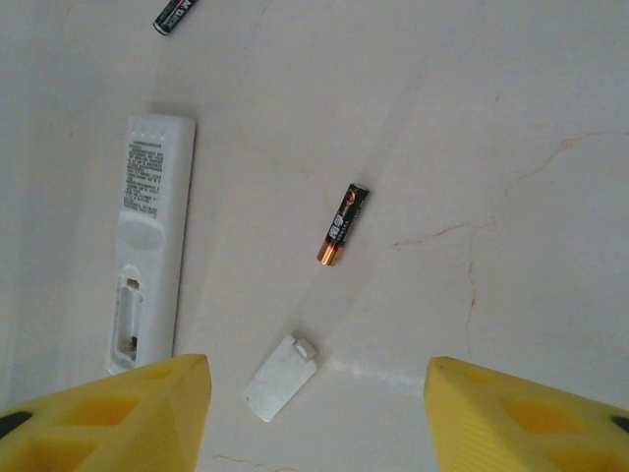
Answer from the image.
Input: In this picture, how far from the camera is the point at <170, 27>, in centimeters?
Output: Roughly 24 cm from the viewpoint.
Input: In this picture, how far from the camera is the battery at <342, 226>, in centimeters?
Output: Roughly 19 cm from the viewpoint.
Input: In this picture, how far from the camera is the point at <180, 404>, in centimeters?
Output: Roughly 8 cm from the viewpoint.
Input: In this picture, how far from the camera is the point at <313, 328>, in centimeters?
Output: Roughly 21 cm from the viewpoint.
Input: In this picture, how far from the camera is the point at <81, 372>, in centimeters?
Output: Roughly 32 cm from the viewpoint.
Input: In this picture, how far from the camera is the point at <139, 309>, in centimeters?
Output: Roughly 26 cm from the viewpoint.
